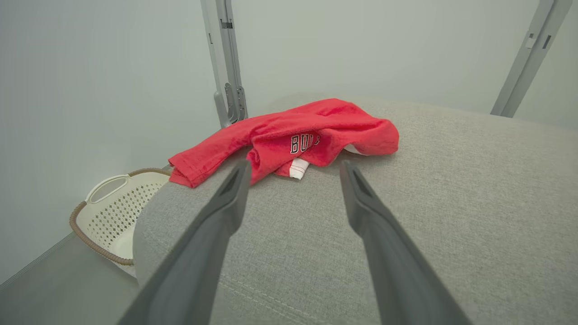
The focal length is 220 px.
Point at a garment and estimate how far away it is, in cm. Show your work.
Pixel: (293, 131)
Opposite edges: (174, 167), (388, 120)
Apparent size = √((388 - 174)² + (167 - 120)²) = 219 px
Physical size ≈ 29.6 cm
Distance = focal length × physical size / apparent size = 220 × 29.6 / 219 = 29.7 cm
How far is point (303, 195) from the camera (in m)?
0.262
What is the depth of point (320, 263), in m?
0.206
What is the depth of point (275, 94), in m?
0.964
